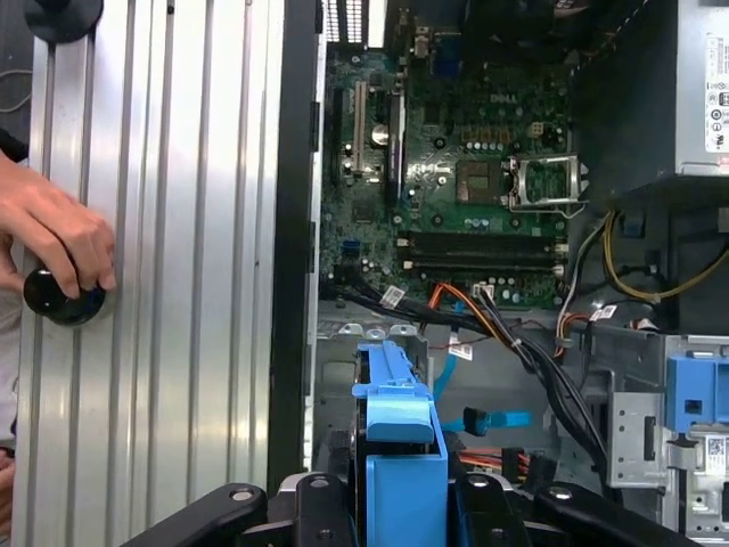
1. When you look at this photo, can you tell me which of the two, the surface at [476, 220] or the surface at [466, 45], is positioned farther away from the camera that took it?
The surface at [476, 220]
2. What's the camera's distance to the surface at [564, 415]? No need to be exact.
339 millimeters
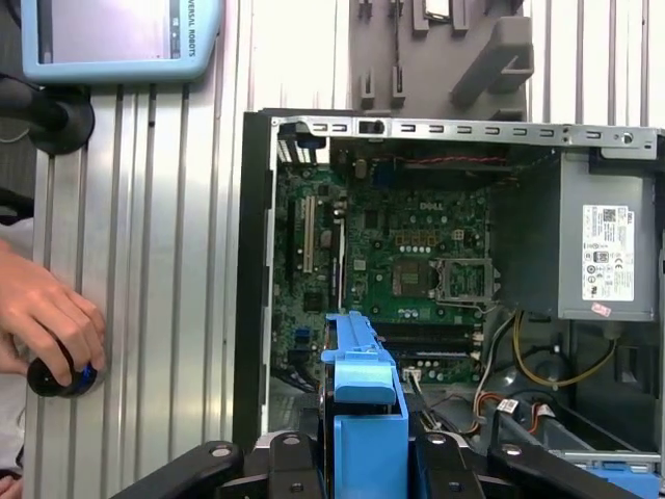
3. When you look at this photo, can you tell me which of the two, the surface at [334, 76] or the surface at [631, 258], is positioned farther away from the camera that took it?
The surface at [334, 76]
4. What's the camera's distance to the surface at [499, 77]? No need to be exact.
460 millimeters
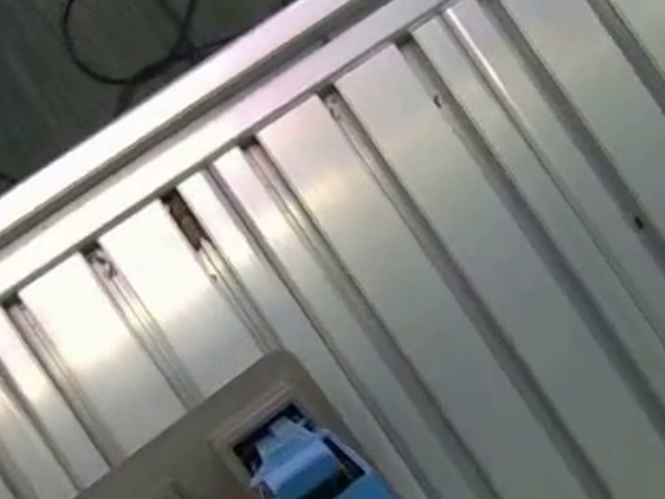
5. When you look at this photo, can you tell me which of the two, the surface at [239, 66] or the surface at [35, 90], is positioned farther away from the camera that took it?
The surface at [35, 90]
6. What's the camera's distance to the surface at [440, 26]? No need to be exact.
382 millimeters
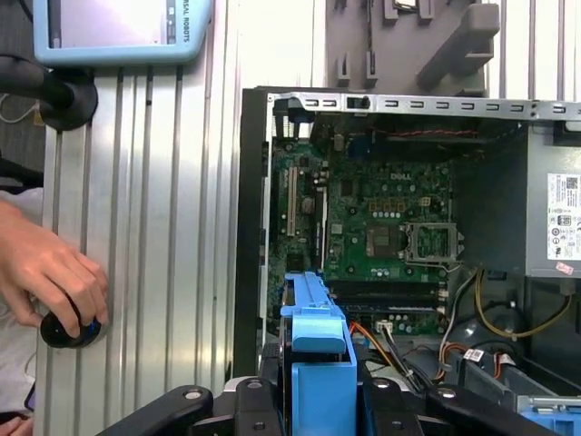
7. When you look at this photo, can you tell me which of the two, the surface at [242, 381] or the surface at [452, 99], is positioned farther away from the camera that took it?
The surface at [452, 99]
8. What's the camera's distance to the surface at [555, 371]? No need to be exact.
396 millimeters
